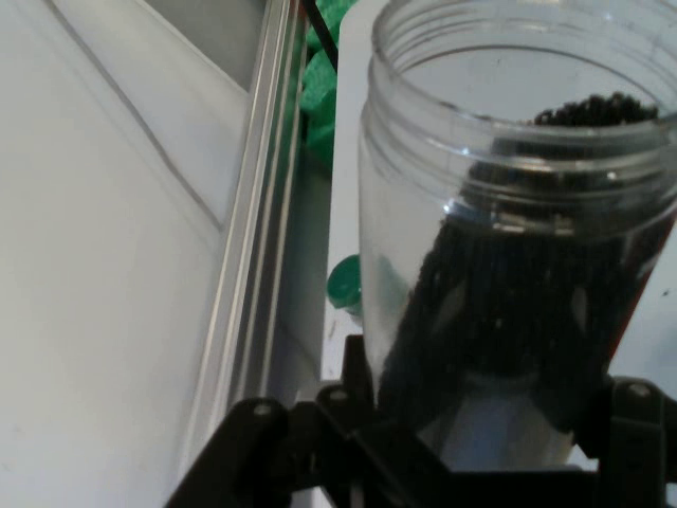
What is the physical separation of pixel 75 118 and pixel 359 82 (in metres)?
0.311

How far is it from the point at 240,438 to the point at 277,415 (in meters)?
0.012

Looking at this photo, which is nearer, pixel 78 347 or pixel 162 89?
pixel 78 347

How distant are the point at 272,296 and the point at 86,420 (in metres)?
0.226

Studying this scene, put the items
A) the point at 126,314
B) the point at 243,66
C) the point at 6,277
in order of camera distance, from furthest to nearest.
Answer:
the point at 243,66 → the point at 126,314 → the point at 6,277

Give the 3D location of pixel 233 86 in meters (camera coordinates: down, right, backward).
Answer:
(-0.246, -0.154, -0.940)

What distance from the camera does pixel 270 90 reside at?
0.907 meters

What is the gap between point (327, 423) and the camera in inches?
5.12

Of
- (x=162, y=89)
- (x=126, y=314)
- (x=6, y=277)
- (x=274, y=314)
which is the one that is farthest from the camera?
(x=162, y=89)

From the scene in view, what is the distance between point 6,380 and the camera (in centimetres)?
53.0

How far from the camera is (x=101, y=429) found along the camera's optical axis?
0.575m

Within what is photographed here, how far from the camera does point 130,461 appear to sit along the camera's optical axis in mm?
582

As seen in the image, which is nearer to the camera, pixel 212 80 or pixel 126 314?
pixel 126 314

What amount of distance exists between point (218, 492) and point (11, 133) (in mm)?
617

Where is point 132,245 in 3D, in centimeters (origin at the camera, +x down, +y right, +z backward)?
(-1.0, -22.0, -68.6)

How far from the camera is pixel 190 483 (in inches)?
4.17

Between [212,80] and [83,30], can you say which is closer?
[83,30]

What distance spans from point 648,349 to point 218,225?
54.2 cm

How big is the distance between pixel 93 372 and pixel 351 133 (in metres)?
0.349

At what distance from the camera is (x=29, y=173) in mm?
621

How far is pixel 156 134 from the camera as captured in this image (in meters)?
0.776

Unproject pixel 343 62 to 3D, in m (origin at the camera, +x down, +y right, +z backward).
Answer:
(-0.232, 0.006, -0.777)

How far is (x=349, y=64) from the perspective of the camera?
2.504 ft
